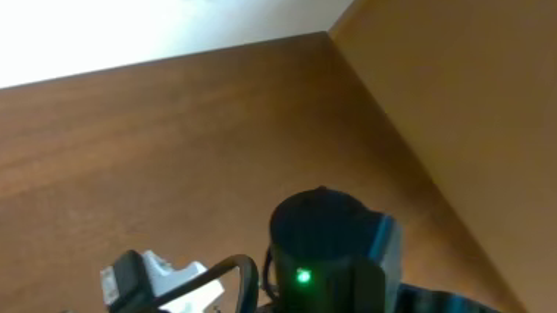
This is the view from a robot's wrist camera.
Q: Estimate the distance between the camera and the spot at (177,34). Give it in cm. Return JSON.
A: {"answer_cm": 75.8}
Q: distance the spot at (46,268) and the spot at (177,34)
Give it in cm. Return JSON.
A: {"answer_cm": 41.1}
Q: What's the range from the camera to the spot at (56,281) in cm? Return JSON.
A: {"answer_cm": 52.0}
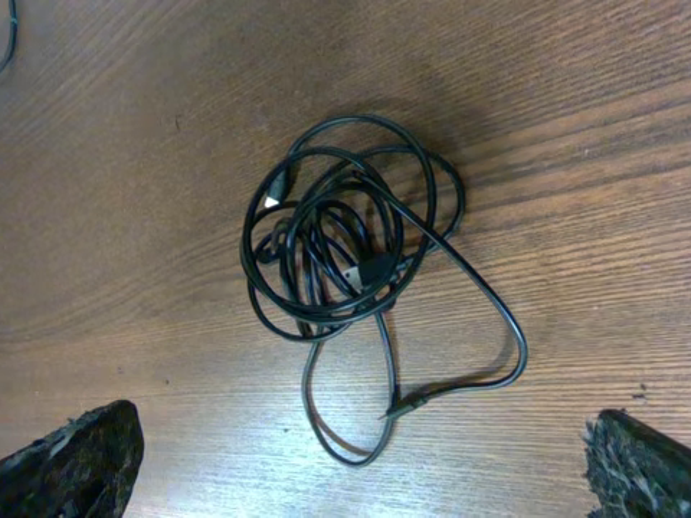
Q: Estimate the distance between the camera and the spot at (553,146). Give it in cm. Return JSON.
A: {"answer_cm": 17.2}
Q: distance the spot at (549,292) and the spot at (458,75)
Give it in cm. Return JSON.
A: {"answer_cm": 9.6}
Q: What's the range from the camera to the spot at (36,125) in cm? Return JSON.
A: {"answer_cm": 40.9}
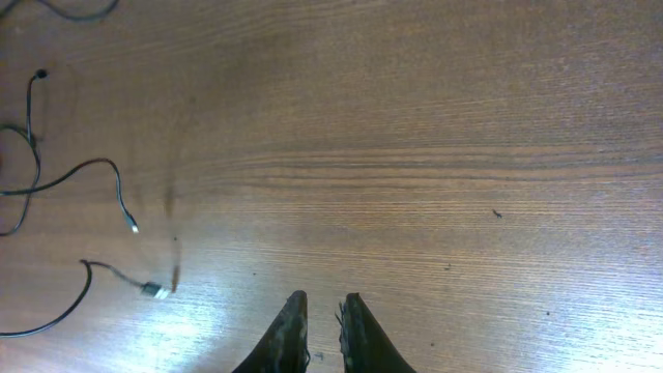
Q: Estimate the distance between the camera and the spot at (458,276). Give it in cm. Return JSON.
A: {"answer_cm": 29.9}
Q: distance the spot at (501,85) and the spot at (458,276)
Give it in cm. Return JSON.
A: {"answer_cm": 16.8}
Q: What's the range from the camera to the spot at (411,352) in cm? Return JSON.
A: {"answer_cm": 31.7}
